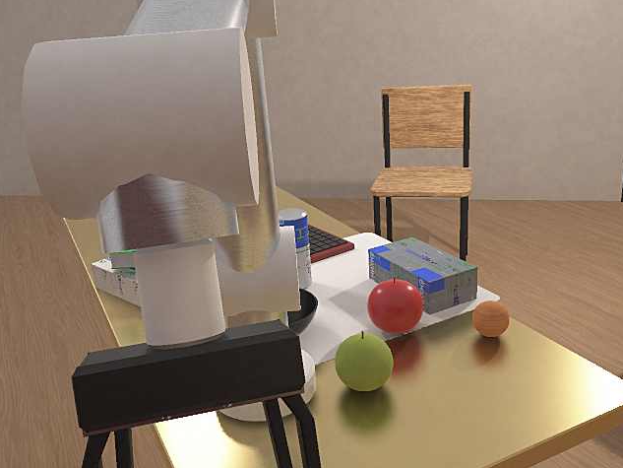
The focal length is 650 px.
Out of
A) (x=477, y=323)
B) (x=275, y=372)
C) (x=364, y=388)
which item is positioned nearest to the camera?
(x=275, y=372)

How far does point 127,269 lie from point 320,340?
1.282ft

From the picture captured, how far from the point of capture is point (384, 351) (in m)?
0.798

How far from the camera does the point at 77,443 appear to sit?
207.1 cm

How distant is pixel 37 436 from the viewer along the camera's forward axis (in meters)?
2.119

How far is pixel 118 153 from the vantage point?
1.088 ft

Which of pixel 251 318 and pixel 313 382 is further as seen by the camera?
pixel 313 382

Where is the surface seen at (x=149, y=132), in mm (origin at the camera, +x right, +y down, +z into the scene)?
(-83, -52, 329)

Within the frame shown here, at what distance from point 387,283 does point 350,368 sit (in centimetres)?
18.5

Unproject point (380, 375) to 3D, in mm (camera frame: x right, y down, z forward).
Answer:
(84, 173, 790)

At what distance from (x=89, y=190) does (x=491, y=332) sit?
2.250 ft

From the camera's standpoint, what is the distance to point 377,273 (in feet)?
3.624

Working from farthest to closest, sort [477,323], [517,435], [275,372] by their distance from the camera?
[477,323]
[517,435]
[275,372]

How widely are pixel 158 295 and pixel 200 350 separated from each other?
1.50 inches

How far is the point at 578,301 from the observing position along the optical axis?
2735 mm

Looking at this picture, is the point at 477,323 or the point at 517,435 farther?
the point at 477,323

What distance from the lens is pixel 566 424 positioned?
73.2cm

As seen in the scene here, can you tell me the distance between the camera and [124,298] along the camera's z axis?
1.116 m

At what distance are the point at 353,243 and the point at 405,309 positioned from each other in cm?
36.6

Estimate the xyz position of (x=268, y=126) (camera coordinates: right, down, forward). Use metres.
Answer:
(-0.044, -0.108, 0.652)

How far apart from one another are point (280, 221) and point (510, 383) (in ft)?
1.457

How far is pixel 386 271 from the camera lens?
3.534 feet

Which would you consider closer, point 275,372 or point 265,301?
point 275,372
